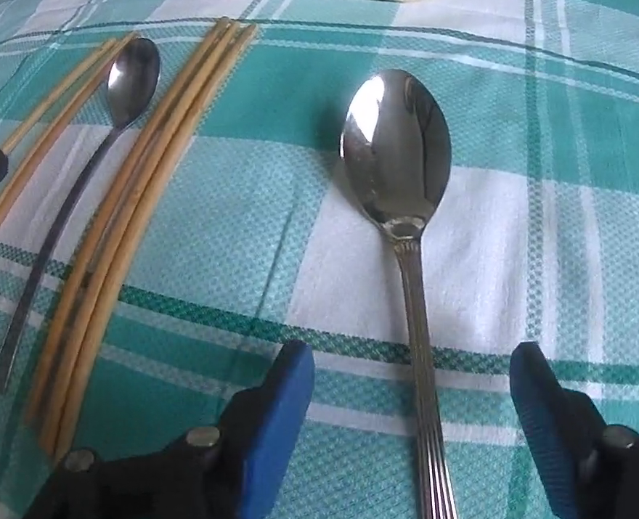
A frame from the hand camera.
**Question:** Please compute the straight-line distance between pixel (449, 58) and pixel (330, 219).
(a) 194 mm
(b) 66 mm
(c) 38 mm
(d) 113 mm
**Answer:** d

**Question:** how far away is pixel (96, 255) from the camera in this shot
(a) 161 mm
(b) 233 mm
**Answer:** a

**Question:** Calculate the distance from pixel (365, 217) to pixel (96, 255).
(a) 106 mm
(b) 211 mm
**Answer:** a

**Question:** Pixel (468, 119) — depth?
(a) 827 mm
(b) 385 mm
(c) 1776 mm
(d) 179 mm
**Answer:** d

